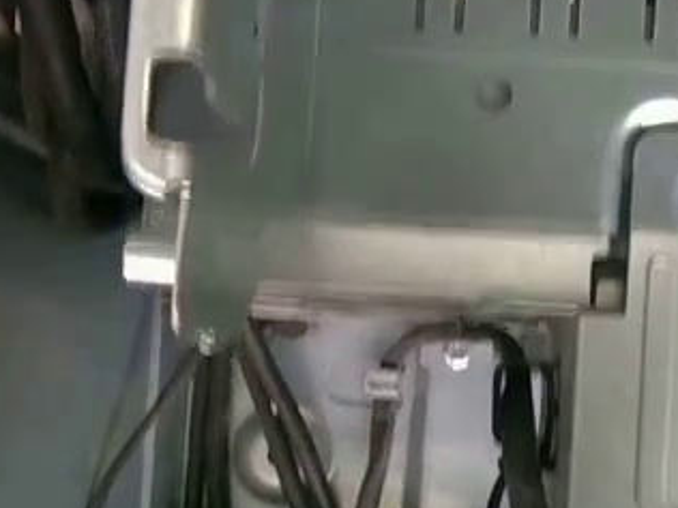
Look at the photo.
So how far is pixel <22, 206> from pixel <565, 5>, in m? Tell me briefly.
About 0.099 metres.
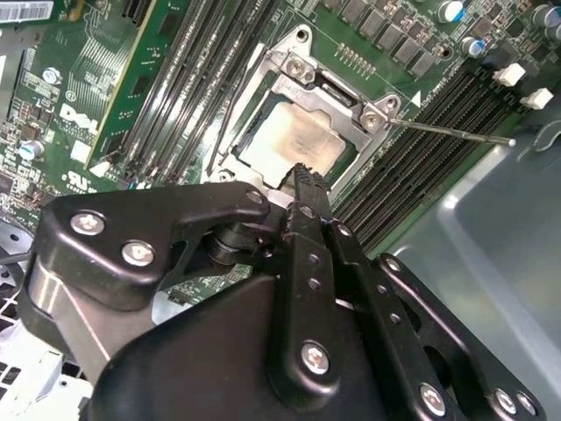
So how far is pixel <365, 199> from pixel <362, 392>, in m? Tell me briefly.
About 0.147 metres.
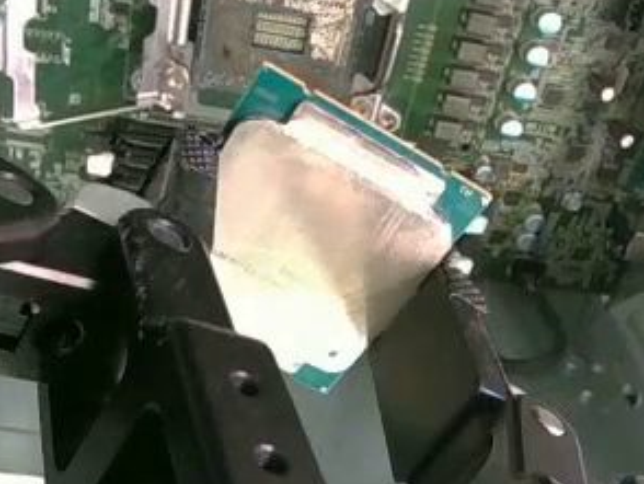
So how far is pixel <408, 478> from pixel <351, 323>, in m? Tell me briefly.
About 0.035 metres.
